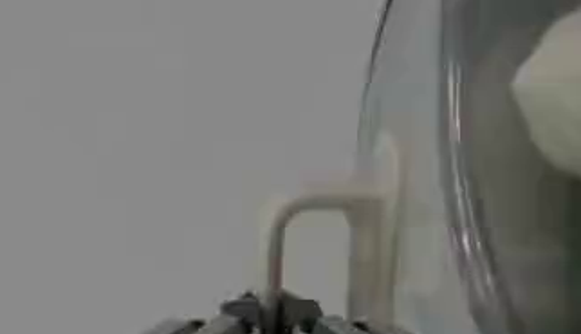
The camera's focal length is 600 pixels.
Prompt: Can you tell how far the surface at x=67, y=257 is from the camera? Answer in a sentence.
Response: Along the camera's viewing axis, the surface at x=67, y=257 is 53.5 cm out.

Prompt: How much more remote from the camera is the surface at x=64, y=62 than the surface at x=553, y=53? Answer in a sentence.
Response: The additional distance from the camera to the surface at x=64, y=62, beyond the surface at x=553, y=53, is 23.1 cm.

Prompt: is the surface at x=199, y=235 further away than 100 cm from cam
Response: no

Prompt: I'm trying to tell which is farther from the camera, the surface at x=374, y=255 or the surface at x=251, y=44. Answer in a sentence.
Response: Comparing the surface at x=374, y=255 with the surface at x=251, y=44, the object at greater depth is the surface at x=251, y=44.

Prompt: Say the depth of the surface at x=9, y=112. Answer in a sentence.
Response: The distance between the camera and the surface at x=9, y=112 comes out to 51.4 cm.

